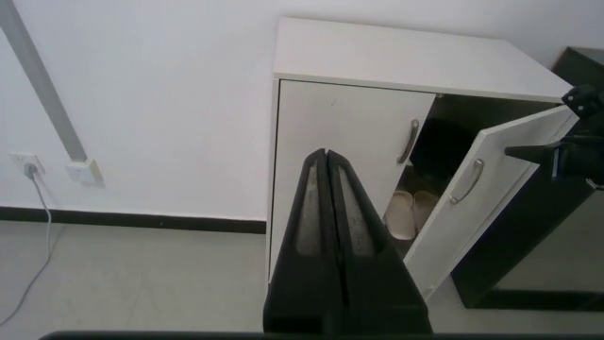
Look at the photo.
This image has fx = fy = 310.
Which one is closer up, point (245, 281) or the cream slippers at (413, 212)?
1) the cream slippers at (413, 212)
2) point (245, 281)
1)
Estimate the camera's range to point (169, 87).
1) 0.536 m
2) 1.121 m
1)
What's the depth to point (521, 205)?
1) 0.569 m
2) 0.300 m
1)
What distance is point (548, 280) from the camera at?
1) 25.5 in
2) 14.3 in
1)
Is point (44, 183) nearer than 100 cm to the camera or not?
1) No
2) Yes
2)
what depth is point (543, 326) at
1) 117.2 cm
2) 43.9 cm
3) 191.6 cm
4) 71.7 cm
4)
